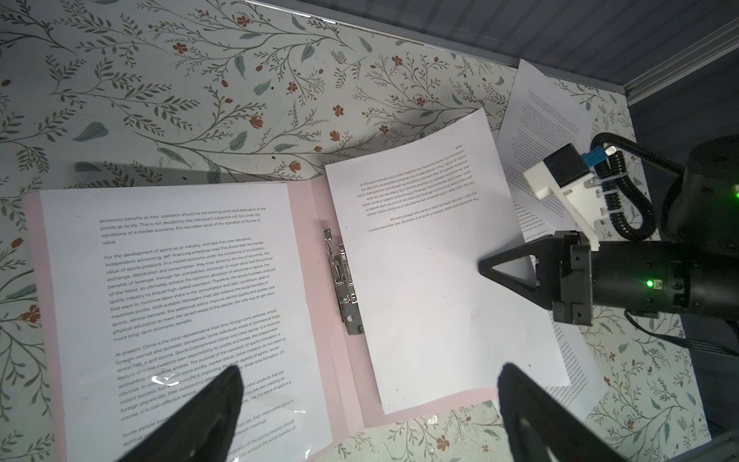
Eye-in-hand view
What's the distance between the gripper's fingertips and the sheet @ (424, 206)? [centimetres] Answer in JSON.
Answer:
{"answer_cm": 24.8}
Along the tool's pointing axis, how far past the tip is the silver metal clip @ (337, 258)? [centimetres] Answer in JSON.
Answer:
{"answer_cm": 23.2}
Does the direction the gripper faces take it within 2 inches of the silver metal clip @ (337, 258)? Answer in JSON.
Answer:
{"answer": false}
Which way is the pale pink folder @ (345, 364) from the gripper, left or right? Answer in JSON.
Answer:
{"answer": "left"}
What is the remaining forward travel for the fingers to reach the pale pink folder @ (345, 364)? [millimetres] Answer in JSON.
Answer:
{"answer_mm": 161}
